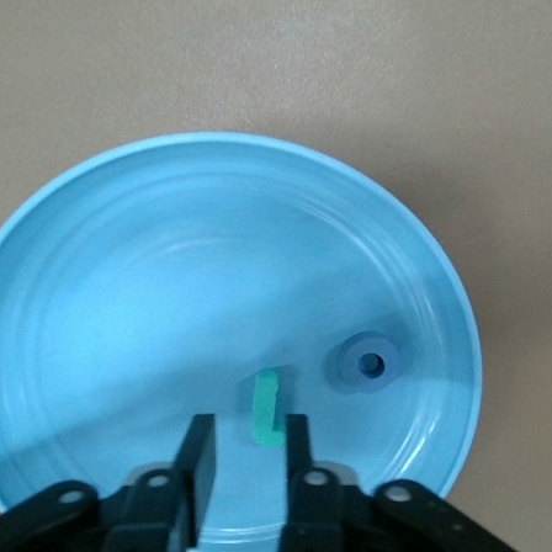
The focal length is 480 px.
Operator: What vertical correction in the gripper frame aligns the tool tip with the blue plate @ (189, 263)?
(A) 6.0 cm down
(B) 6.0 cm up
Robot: B
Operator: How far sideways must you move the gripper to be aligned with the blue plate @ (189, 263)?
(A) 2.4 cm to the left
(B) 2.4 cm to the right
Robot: A
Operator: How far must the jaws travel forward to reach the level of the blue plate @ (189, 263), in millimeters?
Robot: 27 mm
